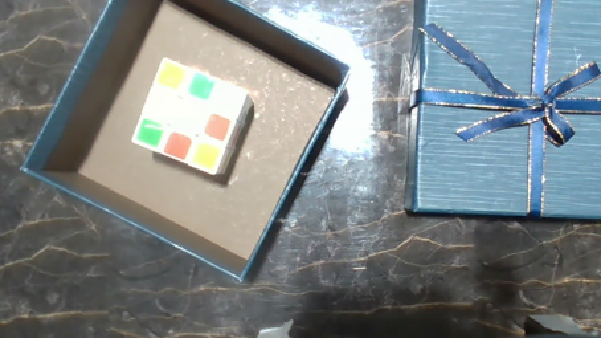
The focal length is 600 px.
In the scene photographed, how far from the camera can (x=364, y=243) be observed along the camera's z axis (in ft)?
1.389

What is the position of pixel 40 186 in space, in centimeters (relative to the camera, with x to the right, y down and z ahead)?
(-18.4, 1.2, 42.5)

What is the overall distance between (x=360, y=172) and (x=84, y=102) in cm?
18.9

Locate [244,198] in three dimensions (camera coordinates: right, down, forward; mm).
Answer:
(-40, 21, 422)

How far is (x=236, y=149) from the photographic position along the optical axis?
0.423 metres

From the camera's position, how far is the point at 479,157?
39.2cm

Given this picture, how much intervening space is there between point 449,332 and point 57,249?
284 mm

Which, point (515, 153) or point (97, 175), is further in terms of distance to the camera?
point (97, 175)

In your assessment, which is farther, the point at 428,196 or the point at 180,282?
the point at 180,282

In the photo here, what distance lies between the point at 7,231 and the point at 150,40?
0.552ft

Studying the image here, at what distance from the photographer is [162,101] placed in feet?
1.200

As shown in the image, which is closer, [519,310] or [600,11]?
[600,11]

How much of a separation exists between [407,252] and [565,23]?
7.20 inches

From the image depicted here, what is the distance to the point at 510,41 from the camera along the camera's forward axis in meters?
0.392

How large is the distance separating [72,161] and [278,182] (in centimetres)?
14.0

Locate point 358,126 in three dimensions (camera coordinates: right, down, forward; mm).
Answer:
(41, -30, 425)

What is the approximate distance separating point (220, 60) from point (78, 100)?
0.332 ft

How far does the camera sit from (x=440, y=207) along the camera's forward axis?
1.284 ft

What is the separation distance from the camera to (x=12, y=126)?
426 millimetres

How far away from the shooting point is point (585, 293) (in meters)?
0.422

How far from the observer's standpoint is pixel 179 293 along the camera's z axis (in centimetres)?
42.4
